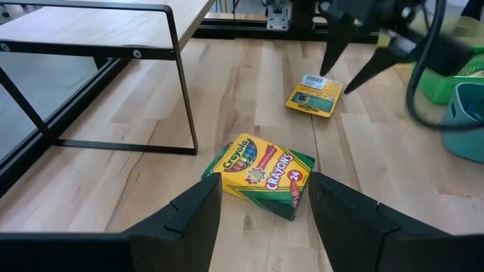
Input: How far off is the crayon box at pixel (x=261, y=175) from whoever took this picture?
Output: 0.265 meters
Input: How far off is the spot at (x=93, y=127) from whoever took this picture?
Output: 0.358 meters
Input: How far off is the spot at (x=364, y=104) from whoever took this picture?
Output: 0.404 meters
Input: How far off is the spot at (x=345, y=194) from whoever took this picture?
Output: 0.082 meters
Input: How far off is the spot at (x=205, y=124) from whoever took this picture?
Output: 0.366 meters
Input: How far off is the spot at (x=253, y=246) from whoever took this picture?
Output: 0.234 meters
